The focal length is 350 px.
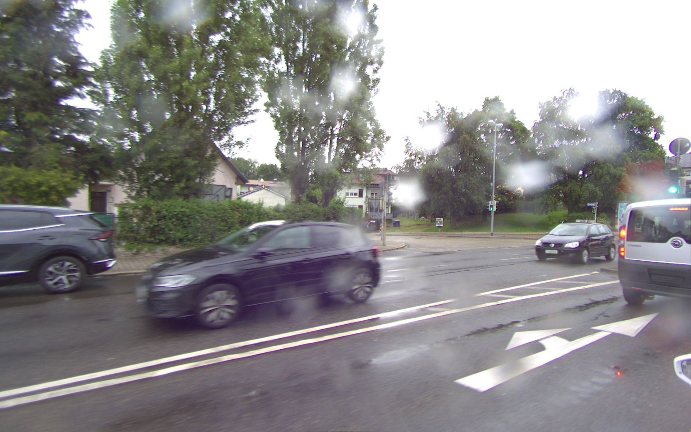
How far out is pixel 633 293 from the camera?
621 centimetres

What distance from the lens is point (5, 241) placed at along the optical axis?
634 centimetres

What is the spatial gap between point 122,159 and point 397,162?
4122cm

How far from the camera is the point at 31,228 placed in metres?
6.60

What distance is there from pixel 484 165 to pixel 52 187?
46.4 meters

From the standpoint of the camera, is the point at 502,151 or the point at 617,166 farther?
the point at 502,151

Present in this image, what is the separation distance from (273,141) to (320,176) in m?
2.69

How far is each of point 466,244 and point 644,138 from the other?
145 ft

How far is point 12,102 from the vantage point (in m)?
10.3

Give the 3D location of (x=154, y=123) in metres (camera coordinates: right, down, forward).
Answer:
(-6.36, -2.99, 11.62)

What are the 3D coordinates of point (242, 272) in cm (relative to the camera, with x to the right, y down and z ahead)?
(-151, 74, 506)

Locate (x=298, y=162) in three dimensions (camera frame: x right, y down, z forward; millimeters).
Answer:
(-2557, -2786, 18195)

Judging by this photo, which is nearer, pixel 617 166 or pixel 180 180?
pixel 180 180

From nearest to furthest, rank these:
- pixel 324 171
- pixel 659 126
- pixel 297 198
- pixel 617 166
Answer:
1. pixel 324 171
2. pixel 297 198
3. pixel 617 166
4. pixel 659 126

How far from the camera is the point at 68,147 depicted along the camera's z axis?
12.8 m

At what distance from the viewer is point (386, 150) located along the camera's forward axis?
20.6 metres

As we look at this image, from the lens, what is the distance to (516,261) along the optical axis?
12.1 meters

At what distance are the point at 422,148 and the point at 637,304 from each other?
146 ft

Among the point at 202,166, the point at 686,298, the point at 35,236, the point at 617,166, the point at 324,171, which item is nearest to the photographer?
the point at 686,298

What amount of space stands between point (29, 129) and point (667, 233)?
635 inches

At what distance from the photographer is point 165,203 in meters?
11.4

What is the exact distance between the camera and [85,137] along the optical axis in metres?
12.3

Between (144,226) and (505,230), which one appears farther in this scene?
(505,230)
